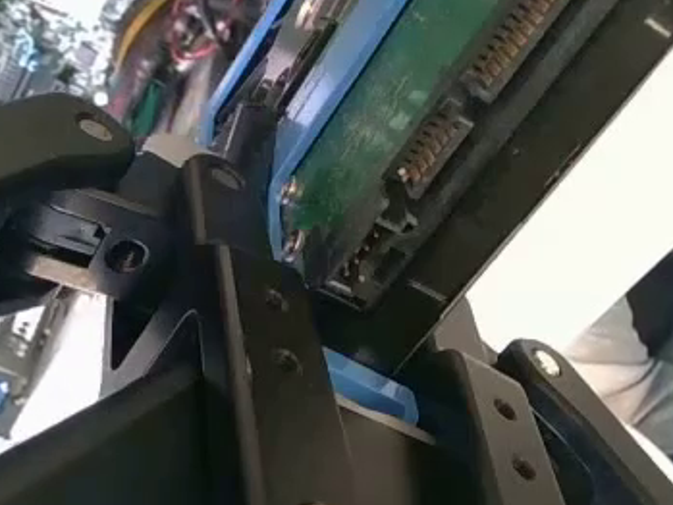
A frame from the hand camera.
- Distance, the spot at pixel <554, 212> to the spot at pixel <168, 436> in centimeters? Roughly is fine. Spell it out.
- fifty-three centimetres
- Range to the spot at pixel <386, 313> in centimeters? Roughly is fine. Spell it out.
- eleven centimetres
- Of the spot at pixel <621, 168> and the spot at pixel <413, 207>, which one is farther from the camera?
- the spot at pixel <621, 168>
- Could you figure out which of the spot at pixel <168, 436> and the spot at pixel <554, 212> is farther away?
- the spot at pixel <554, 212>
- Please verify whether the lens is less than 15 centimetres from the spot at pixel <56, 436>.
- yes
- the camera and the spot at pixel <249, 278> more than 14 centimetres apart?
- no
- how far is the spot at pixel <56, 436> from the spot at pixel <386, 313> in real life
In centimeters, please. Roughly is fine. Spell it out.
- five centimetres
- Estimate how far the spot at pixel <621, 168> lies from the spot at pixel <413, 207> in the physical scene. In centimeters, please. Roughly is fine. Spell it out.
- fifty centimetres
